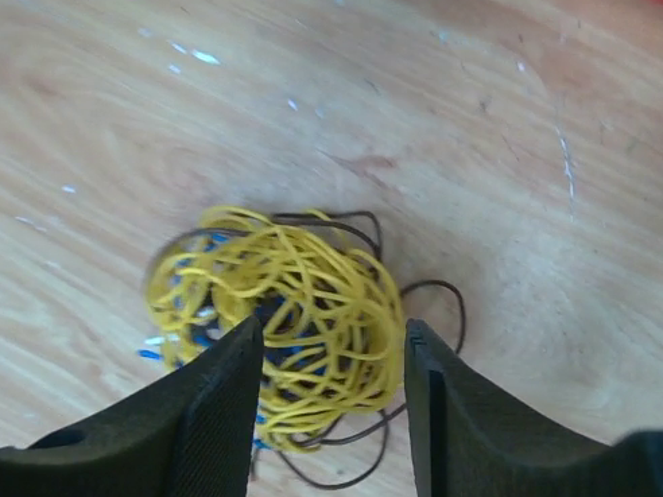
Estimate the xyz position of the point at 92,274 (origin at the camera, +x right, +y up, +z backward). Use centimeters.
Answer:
(-9.8, -1.1, -24.4)

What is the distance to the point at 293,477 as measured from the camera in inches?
9.28

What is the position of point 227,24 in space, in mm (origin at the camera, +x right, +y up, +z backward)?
(-38, 83, -218)

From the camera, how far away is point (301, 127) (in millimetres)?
217

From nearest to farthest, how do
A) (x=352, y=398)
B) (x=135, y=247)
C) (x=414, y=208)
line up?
(x=352, y=398) → (x=414, y=208) → (x=135, y=247)

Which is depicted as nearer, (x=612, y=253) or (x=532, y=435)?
(x=532, y=435)

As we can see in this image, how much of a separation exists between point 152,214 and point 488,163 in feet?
0.432

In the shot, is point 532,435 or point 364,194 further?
point 364,194

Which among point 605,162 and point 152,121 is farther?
point 152,121

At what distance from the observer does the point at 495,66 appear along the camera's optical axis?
0.200 metres

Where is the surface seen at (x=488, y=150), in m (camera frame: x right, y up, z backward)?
(0.056, 0.035, -0.204)

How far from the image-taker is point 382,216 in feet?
0.705

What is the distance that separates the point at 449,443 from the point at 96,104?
0.210 m

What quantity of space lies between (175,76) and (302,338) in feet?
0.379

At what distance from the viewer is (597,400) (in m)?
0.206

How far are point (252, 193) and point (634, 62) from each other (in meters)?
0.142

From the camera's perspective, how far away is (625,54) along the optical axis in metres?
0.190

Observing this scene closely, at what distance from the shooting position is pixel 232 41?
21.9cm

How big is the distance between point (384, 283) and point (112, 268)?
0.116 meters

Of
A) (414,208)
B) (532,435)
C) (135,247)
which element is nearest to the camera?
(532,435)

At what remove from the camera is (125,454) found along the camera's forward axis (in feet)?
0.206

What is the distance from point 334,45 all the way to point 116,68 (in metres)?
0.087

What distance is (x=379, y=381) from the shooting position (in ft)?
0.620
